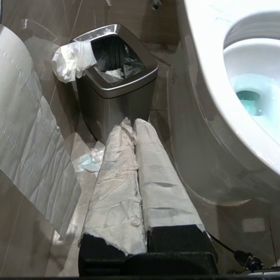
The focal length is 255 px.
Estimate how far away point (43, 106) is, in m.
0.26
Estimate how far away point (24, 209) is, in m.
0.50
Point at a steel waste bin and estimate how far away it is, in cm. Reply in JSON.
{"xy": [117, 93], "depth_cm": 60.0}
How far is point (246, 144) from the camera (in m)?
0.38
